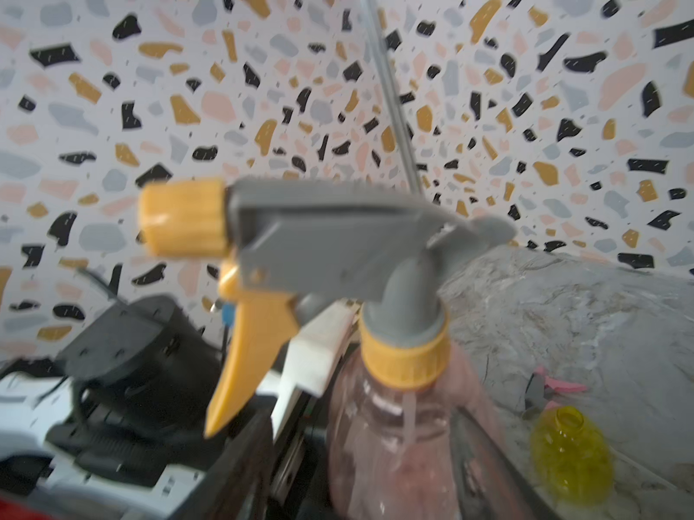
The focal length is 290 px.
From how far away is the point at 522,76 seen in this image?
21.41 inches

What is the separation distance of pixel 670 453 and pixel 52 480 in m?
0.73

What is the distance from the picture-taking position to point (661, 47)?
396 mm

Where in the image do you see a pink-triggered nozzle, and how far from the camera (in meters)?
(554, 386), 0.447 meters

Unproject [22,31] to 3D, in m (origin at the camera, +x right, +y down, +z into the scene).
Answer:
(-0.458, -0.302, 0.436)

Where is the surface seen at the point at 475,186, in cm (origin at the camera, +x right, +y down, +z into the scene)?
(34.5, -18.3, 76.1)

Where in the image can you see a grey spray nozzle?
[339, 243]

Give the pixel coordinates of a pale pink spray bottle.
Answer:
(397,455)

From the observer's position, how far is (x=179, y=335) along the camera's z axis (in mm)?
183

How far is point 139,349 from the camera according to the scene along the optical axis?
0.17 metres

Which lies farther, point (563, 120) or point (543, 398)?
point (563, 120)

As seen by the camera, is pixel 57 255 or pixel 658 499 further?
pixel 57 255

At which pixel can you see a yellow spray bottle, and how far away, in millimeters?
(570, 455), 318 millimeters

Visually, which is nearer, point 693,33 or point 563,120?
point 693,33

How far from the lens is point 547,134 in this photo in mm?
563

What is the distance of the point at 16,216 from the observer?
466mm

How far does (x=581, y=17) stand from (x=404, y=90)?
1.275 feet

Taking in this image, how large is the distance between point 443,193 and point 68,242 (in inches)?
33.14

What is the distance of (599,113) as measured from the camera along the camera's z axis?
488 millimetres

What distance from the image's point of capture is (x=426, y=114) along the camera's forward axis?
74.6 centimetres

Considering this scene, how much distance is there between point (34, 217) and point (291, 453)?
22.87 inches
